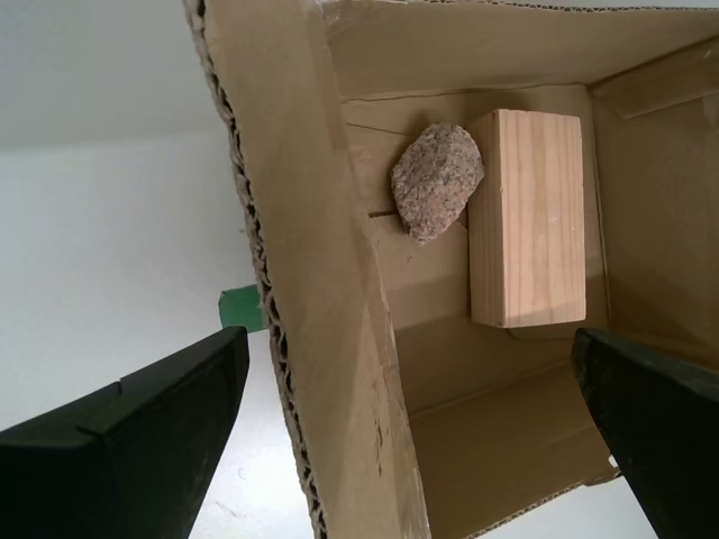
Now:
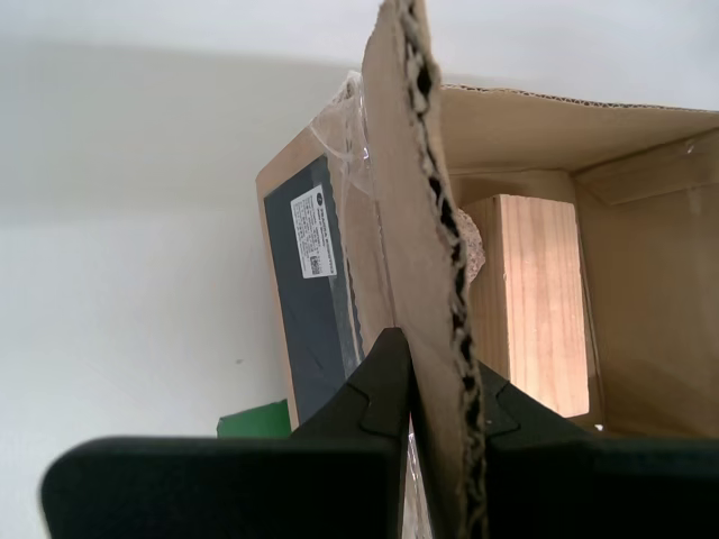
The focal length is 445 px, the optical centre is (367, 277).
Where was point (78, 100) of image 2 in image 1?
[104, 38]
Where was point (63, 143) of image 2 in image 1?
[96, 79]
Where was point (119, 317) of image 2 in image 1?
[156, 230]
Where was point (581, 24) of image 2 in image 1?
out of view
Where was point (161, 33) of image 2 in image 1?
out of view
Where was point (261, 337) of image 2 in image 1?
hidden
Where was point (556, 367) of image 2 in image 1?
[552, 276]
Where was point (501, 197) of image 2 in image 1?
[500, 112]
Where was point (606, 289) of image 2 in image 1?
[618, 204]
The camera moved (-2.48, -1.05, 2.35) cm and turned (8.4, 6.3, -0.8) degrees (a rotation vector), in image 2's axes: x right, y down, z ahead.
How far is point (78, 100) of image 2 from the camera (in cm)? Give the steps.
Same point in image 1: (104, 38)
Lens distortion: small
With the camera's turn undone = (104, 38) rotated by (-8.4, -6.3, 0.8) degrees = (57, 99)
Disparity in x = 57 - 78 = -21 px
Pixels from centre = 57 - 367 = -310 px
Depth = (focal length · move right - pixels from centre · move ahead) / disparity = (445 · (-2.48) - (-310) · 2.35) / (-21) = (-1103.6 - (-728.5)) / (-21) = -375.1 / (-21) = 17.9 cm
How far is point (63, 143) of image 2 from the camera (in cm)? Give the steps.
Same point in image 1: (96, 79)
Lens distortion: small
With the camera's turn undone = (96, 79) rotated by (-8.4, -6.3, 0.8) degrees = (44, 137)
Disparity in x = 44 - 63 = -19 px
Pixels from centre = 44 - 367 = -323 px
Depth = (focal length · move right - pixels from centre · move ahead) / disparity = (445 · (-2.48) - (-323) · 2.35) / (-19) = (-1103.6 - (-759.05)) / (-19) = -344.55 / (-19) = 18.1 cm
